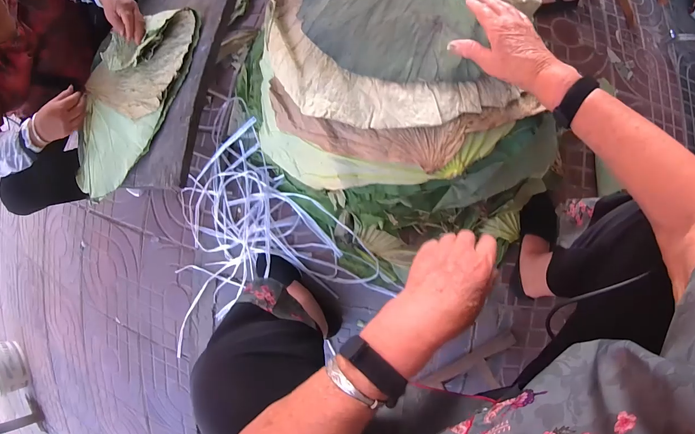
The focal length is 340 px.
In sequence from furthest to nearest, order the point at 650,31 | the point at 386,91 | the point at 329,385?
the point at 650,31
the point at 386,91
the point at 329,385

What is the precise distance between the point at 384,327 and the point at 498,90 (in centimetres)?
32.7

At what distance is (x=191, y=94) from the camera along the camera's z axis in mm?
489

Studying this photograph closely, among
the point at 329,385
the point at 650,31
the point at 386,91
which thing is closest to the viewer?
the point at 329,385

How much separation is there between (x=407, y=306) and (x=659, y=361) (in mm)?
201

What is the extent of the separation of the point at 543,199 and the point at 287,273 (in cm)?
62.4

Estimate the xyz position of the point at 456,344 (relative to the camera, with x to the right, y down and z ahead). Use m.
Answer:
(0.243, 0.311, 0.746)

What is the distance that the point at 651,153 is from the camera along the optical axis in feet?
0.693

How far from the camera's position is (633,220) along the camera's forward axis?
30.5cm

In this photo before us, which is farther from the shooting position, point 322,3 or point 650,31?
point 650,31

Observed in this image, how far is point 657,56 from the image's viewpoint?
27.09 inches

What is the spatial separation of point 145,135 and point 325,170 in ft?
1.074

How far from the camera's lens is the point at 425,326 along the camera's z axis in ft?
0.869

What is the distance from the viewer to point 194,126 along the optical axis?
1.610 feet

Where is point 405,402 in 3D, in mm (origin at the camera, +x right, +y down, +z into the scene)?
(61, 240, 389)

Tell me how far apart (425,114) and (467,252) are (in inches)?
6.98

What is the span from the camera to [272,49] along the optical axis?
430 mm

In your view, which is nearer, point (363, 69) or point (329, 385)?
point (329, 385)

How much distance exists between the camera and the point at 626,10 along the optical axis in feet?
2.243

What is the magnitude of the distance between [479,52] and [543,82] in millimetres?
91

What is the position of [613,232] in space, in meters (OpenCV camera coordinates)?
(0.334, 0.031, 0.343)

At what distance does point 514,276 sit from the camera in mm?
716
